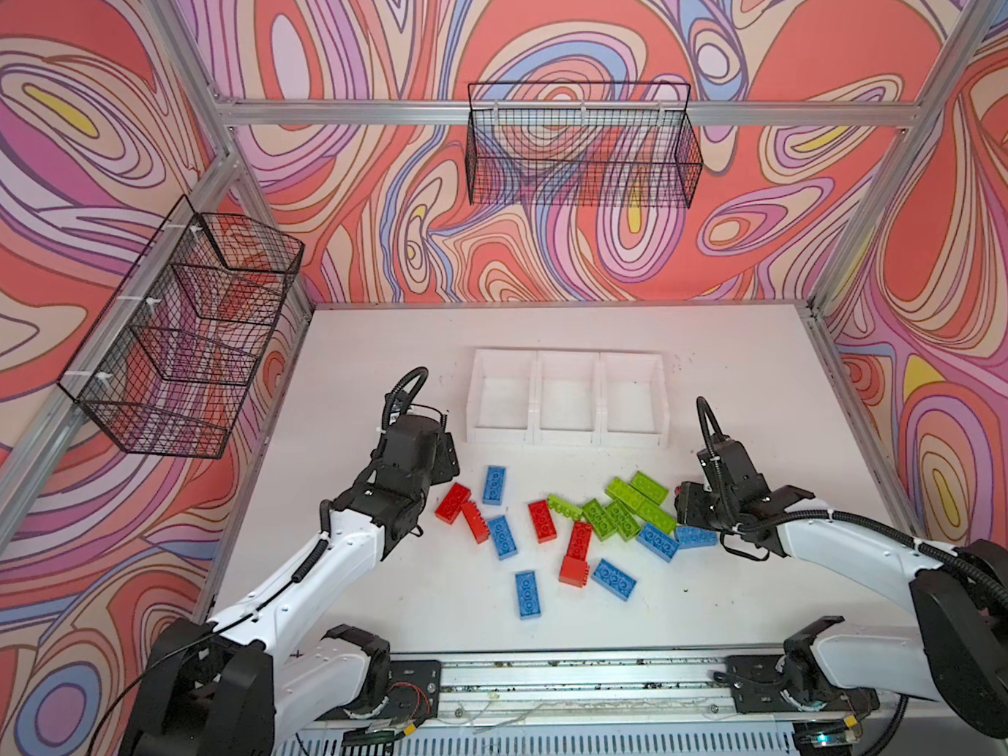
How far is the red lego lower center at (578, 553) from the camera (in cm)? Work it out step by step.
Edge pixels: (572, 585), (584, 521)
Real size: about 10.1 cm
Apparent size = sqrt((584 - 572)^2 + (585 - 521)^2) = 65 px
Focal length: about 540 px
Distance from the camera = focal length * real size / apparent size = 540 * 10.1 / 65 = 83.9 cm
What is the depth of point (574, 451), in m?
0.990
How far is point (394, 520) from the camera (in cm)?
60.7
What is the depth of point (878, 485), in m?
0.977
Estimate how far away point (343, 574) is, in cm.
53.2
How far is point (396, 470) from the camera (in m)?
0.653
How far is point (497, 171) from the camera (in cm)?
104.2
